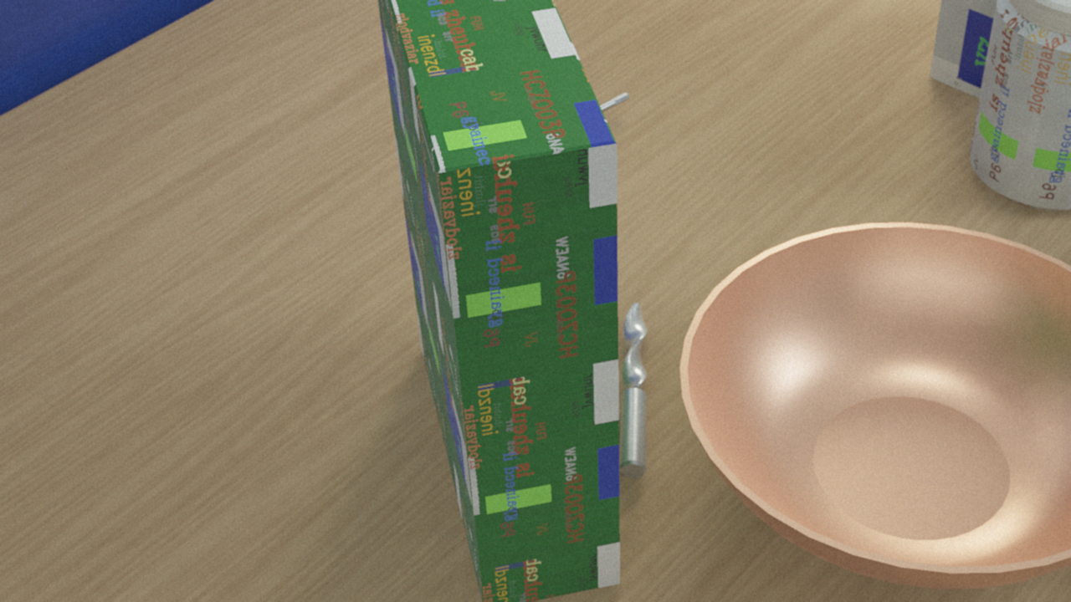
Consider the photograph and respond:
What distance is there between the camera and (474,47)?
0.510 m

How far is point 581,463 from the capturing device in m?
0.559

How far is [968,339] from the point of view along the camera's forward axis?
2.237 ft

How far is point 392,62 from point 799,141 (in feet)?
1.055

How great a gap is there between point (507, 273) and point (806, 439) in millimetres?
219

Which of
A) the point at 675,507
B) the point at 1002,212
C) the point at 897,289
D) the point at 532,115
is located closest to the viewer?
the point at 532,115

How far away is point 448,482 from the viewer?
0.656 metres

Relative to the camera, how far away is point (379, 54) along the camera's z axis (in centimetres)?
90.8

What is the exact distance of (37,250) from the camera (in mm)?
784

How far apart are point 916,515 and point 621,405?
13.4 centimetres

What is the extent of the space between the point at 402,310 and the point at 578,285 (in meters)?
0.249

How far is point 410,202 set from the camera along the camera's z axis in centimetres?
61.2

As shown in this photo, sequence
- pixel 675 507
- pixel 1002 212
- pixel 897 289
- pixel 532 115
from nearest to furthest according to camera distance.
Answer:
pixel 532 115
pixel 675 507
pixel 897 289
pixel 1002 212

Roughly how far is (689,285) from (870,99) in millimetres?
187

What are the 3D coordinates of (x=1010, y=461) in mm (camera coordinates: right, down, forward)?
(199, 68, 645)

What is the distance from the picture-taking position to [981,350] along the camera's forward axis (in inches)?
26.72

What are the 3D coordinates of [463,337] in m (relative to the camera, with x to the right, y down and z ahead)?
(-0.024, 0.012, 0.506)

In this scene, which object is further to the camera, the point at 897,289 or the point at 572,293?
the point at 897,289

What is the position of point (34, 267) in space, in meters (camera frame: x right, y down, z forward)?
(-0.252, -0.017, 0.774)

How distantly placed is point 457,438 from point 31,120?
1.362 ft

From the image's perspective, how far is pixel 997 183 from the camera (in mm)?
774

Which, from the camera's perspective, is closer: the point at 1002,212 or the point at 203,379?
the point at 203,379

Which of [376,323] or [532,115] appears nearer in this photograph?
[532,115]
